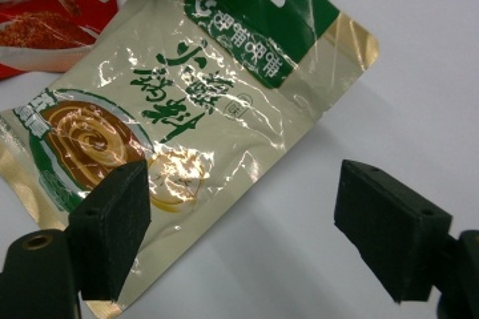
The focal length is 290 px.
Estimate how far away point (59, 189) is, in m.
0.13
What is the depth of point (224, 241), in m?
0.14
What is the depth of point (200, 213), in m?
0.14
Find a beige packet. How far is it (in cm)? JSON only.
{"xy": [193, 96], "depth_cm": 16.2}
